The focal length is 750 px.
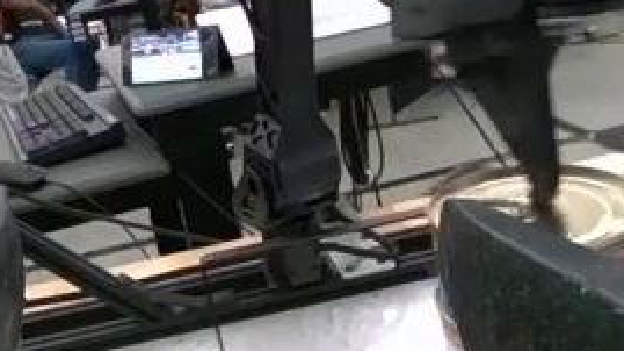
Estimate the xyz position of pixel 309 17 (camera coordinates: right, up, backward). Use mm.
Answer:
(-3, 126, -604)

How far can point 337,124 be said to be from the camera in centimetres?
153.3

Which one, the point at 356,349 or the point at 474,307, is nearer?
the point at 474,307

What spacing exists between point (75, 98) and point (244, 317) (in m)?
0.73

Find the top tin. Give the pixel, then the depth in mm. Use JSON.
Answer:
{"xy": [567, 215], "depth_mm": 333}

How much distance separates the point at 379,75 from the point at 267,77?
0.47 meters

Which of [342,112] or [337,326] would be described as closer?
[337,326]

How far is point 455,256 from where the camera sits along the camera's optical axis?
0.11 meters

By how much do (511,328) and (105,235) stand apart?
35.85 inches

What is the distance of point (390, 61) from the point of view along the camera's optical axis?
106.6 centimetres

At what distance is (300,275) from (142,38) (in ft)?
1.66

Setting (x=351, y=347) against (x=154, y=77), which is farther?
(x=154, y=77)

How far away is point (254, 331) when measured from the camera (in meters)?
0.69

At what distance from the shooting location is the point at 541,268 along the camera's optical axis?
89 millimetres

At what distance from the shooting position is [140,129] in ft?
3.59

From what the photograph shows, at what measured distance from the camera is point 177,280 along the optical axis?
74.1 centimetres

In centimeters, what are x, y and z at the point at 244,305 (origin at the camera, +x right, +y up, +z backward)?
(-6.4, -11.7, -70.2)

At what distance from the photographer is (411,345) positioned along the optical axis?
0.64 metres
